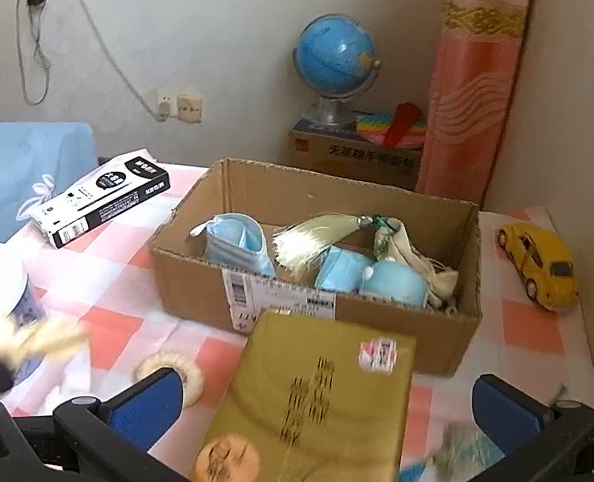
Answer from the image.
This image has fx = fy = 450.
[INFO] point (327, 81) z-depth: 104.8 centimetres.
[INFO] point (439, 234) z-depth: 37.6 centimetres.
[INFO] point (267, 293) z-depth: 29.0 centimetres.
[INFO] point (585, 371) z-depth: 29.7 centimetres.
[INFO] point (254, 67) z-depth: 127.0 centimetres.
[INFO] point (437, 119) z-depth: 81.0 centimetres.
